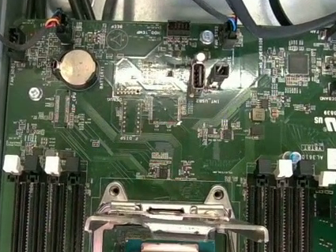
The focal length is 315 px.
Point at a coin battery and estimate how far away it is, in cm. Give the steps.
Pixel: (77, 69)
Endpoints: (65, 52), (88, 88)
Size in pixels = √((88 − 65)² + (88 − 52)²) = 43 px
Actual size ≈ 2.3 cm
Distance = focal length × actual size ÷ size in pixels = 315 × 2.3 ÷ 43 = 16.8 cm
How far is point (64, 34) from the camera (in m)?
0.167
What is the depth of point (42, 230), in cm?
16.5
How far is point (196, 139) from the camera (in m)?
0.172
